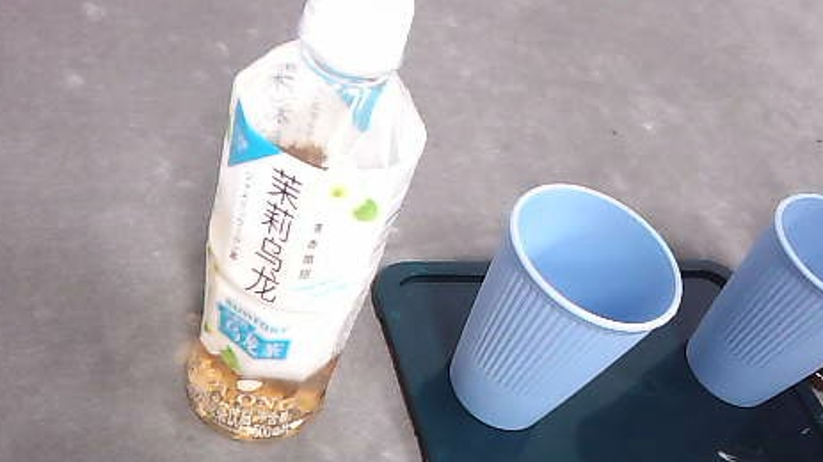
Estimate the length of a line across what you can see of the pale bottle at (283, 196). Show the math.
Actual size ≈ 6.1 cm
Endpoints: (215, 185), (395, 215)
Apparent size = sqrt((395 - 215)^2 + (215 - 185)^2) = 182 px
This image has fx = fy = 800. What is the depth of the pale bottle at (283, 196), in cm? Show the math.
Distance = focal length * actual size / apparent size = 800 * 6.1 / 182 = 26.8 cm
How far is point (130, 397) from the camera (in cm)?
36.1
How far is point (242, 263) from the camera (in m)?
0.277
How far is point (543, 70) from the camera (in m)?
0.627
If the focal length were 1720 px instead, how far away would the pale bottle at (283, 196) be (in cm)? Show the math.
Distance = focal length * actual size / apparent size = 1720 * 6.1 / 182 = 57.6 cm
